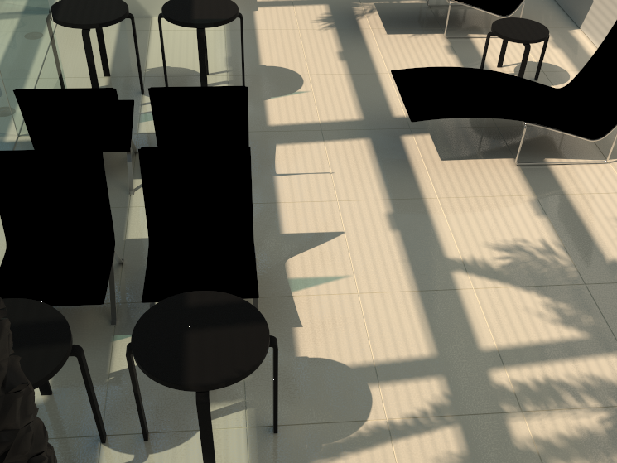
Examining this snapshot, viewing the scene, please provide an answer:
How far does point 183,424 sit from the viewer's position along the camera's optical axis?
4029 millimetres

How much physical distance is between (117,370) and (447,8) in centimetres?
670

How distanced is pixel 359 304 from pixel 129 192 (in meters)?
2.18

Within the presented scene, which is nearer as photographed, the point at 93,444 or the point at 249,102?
the point at 93,444

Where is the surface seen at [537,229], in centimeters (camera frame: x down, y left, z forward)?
(-1, -178, 572)

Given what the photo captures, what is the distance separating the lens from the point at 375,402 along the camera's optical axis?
4217 millimetres

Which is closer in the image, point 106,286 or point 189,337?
point 189,337

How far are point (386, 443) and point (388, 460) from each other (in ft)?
0.38

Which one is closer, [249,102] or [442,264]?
[442,264]

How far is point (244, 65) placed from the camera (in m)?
7.88

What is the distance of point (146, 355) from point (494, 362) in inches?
89.4

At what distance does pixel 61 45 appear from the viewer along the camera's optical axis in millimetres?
8110

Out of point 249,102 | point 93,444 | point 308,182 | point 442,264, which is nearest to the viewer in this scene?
point 93,444

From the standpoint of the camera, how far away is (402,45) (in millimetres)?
8414

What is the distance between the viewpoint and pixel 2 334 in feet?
3.81

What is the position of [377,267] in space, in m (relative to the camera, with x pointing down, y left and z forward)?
(0.27, -0.50, 5.26)

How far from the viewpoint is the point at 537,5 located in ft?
31.3

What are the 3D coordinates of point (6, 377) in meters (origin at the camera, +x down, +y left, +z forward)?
(0.24, 0.51, 1.19)

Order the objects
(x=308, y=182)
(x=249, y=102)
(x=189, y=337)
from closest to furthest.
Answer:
(x=189, y=337), (x=308, y=182), (x=249, y=102)

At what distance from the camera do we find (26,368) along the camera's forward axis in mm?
3318

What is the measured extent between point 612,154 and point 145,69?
4575 millimetres

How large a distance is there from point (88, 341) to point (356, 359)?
1.71 meters

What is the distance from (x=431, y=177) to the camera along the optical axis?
6268 millimetres
